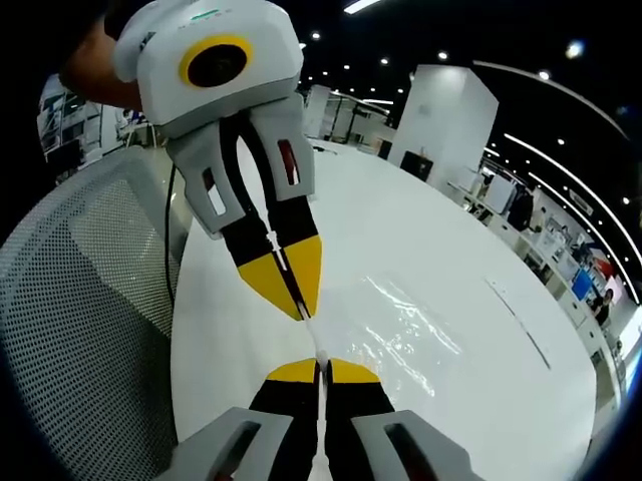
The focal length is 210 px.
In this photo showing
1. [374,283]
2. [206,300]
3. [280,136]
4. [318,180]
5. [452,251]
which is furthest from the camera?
[318,180]

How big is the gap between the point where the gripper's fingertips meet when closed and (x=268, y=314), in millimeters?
103

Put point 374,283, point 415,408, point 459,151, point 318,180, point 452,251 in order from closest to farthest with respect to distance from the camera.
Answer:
point 415,408 < point 374,283 < point 452,251 < point 318,180 < point 459,151

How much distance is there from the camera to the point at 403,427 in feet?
0.153

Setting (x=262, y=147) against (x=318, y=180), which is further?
(x=318, y=180)

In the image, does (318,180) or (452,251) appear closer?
(452,251)

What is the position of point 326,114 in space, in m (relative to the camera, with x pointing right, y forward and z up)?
(0.133, 5.059, 4.025)

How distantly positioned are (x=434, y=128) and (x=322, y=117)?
3914mm

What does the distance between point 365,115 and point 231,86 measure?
6.291m

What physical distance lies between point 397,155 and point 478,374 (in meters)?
3.061

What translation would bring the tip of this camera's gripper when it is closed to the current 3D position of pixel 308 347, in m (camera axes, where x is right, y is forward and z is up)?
(-0.024, 0.061, -0.031)

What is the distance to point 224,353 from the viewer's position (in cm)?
15.9

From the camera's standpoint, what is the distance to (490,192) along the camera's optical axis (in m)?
1.672

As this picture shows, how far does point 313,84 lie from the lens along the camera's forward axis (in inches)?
169.66

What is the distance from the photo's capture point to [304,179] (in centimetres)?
10.7

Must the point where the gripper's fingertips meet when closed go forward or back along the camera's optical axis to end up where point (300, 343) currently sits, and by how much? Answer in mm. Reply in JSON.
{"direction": "forward", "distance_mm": 62}

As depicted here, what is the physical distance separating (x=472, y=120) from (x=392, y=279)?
2917 millimetres

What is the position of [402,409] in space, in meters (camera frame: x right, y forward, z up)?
(0.076, 0.150, -0.143)

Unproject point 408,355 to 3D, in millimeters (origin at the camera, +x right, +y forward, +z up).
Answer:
(96, 204, -110)

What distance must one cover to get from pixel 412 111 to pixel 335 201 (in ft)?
9.496

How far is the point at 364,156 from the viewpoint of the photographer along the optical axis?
134.5 cm

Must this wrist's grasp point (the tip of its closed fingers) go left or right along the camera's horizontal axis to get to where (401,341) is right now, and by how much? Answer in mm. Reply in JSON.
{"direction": "right", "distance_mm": 80}

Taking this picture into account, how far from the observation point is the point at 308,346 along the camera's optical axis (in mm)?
189

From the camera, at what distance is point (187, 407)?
0.355 feet

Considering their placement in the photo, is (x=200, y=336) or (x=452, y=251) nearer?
(x=200, y=336)

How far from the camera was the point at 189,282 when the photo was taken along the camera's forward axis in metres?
0.206

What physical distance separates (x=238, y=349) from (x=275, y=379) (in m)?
0.107
